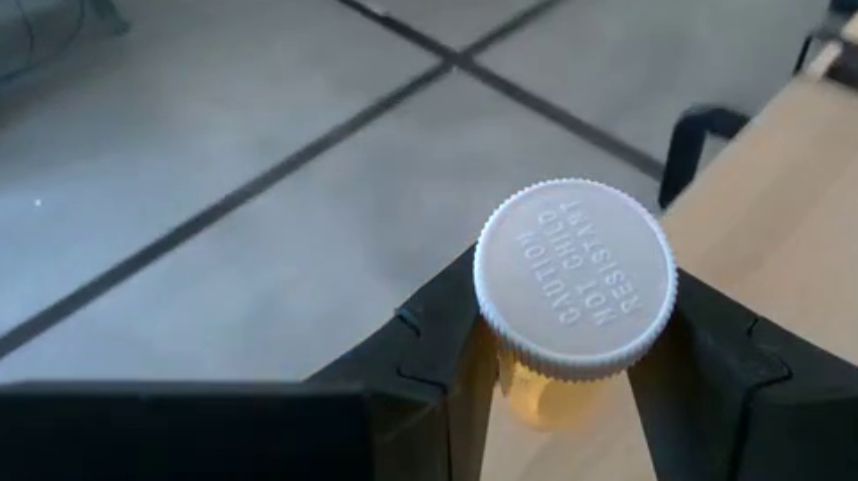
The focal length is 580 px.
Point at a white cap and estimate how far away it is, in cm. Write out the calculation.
Pixel: (575, 269)
Edges: (475, 280), (676, 280)
Apparent size = 676 - 475 = 201 px
Actual size ≈ 2.7 cm
Distance from the camera = focal length * actual size / apparent size = 580 * 2.7 / 201 = 7.8 cm
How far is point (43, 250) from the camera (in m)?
1.629
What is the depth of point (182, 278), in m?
1.530
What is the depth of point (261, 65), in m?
2.195
